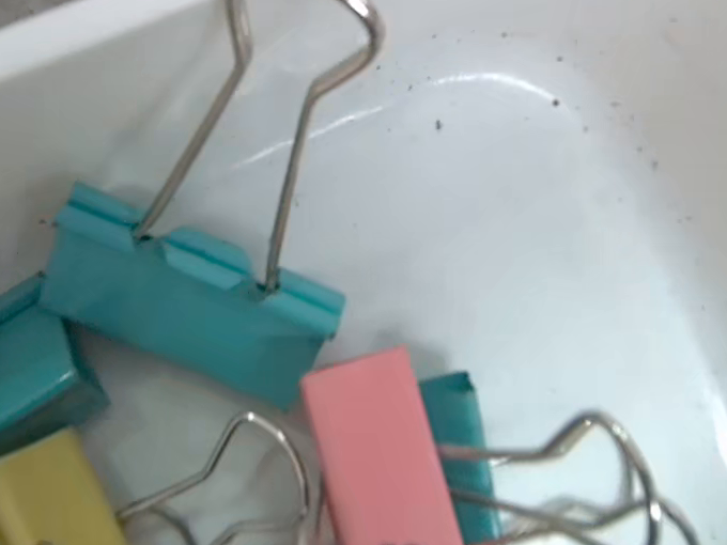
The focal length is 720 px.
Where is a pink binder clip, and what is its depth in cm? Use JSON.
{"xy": [383, 468], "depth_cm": 12.0}
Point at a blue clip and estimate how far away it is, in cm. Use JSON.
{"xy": [41, 392], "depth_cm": 12.4}
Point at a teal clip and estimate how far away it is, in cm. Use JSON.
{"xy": [169, 295], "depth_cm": 12.2}
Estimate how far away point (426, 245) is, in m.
0.152
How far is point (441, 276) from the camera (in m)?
0.152
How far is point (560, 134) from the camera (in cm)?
15.6
